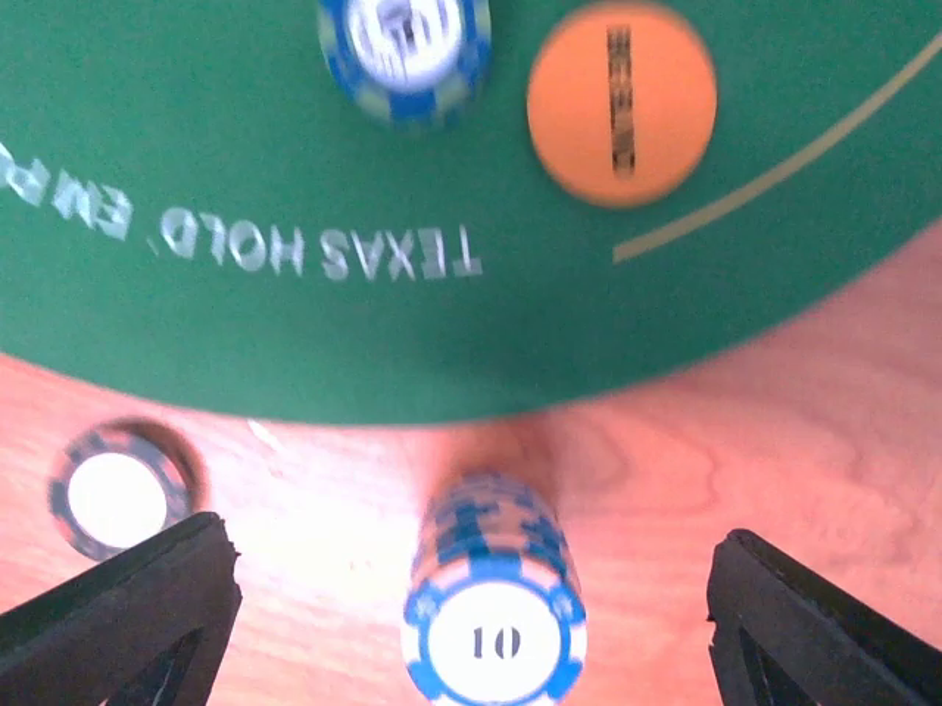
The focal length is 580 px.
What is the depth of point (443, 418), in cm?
16.2
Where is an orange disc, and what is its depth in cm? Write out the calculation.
Location: (623, 80)
Edges: (529, 104), (716, 104)
Apparent size = 716 − 529 = 187 px
Physical size ≈ 4.8 cm
Distance = focal length × physical size / apparent size = 580 × 4.8 / 187 = 14.9 cm
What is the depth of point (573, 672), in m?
0.12
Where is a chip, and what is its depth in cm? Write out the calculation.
Location: (409, 59)
Edges: (327, 63), (487, 63)
Apparent size = 487 − 327 = 160 px
Physical size ≈ 3.8 cm
Distance = focal length × physical size / apparent size = 580 × 3.8 / 160 = 13.8 cm
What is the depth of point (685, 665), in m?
0.17
